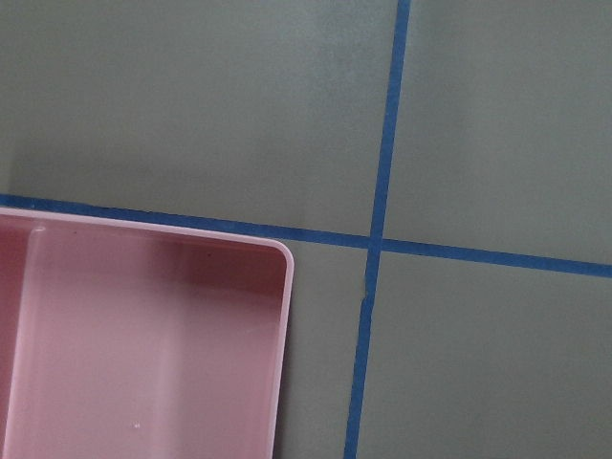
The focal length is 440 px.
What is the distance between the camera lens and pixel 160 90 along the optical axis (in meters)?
0.375

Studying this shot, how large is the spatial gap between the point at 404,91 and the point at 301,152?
3.90 inches

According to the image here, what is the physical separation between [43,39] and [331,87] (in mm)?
253

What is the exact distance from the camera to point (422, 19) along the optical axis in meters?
0.367

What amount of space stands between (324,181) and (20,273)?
0.265 m

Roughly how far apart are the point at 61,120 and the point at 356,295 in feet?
0.954

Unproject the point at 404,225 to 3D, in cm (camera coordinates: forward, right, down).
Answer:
(36.3, 7.9, -0.2)

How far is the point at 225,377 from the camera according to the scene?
0.363 meters

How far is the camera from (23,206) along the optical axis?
378mm

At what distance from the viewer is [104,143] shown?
376 millimetres

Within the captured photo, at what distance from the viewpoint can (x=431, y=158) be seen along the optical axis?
0.363 m

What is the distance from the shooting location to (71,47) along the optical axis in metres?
0.380

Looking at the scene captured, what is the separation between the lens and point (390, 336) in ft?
1.182

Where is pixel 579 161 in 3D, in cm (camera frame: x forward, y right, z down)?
(35.8, 22.1, -5.4)

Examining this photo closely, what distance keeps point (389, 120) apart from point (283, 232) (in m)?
0.128

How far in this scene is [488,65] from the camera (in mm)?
363

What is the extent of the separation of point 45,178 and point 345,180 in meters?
0.256

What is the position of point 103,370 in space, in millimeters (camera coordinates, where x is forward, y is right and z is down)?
(367, -169, 119)
